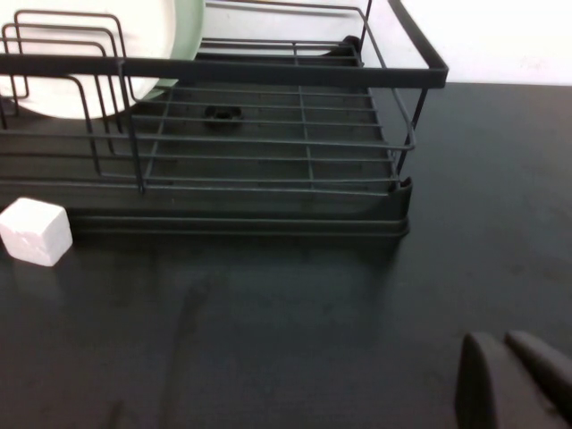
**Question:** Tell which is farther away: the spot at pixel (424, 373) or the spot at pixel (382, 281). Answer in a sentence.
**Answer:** The spot at pixel (382, 281) is more distant.

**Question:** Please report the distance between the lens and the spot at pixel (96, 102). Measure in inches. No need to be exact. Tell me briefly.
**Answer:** About 20 in.

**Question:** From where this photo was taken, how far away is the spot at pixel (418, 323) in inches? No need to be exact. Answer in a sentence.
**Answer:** The depth is 15 in.

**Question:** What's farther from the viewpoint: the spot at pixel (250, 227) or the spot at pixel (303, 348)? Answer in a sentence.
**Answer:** The spot at pixel (250, 227) lies farther out.

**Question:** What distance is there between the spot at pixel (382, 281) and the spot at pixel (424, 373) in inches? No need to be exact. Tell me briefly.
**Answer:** Close to 3 in.

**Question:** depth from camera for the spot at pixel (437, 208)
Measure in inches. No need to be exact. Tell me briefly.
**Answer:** Looks like 19 in.

